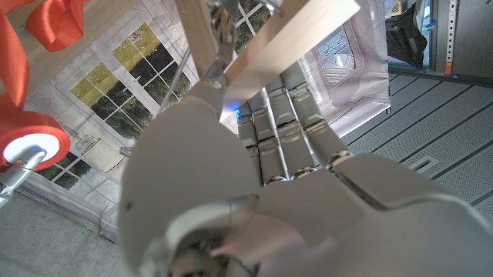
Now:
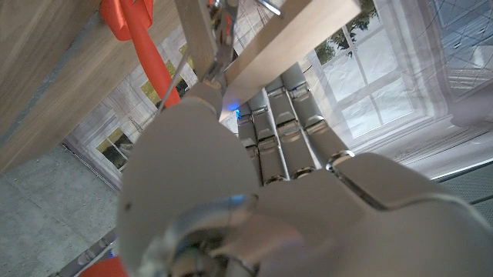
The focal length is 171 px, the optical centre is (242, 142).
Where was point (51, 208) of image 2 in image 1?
out of view
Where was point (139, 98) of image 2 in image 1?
[70, 102]
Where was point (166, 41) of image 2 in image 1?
[95, 43]
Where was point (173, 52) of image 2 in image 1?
[105, 55]
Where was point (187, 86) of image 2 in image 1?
[125, 87]
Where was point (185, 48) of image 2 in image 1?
[119, 50]
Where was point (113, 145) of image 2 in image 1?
hidden
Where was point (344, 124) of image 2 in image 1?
hidden
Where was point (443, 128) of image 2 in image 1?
[328, 109]
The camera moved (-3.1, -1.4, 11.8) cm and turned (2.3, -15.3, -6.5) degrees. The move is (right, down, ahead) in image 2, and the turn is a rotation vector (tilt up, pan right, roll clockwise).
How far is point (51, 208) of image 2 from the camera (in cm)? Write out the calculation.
In image 1: out of view, so can't triangulate
Estimated depth ≈ 67.3 cm
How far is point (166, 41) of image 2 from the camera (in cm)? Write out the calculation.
In image 1: (95, 43)
Lens distortion: small, but non-square pixels can throw off triangulation
Estimated depth ≈ 53.9 cm
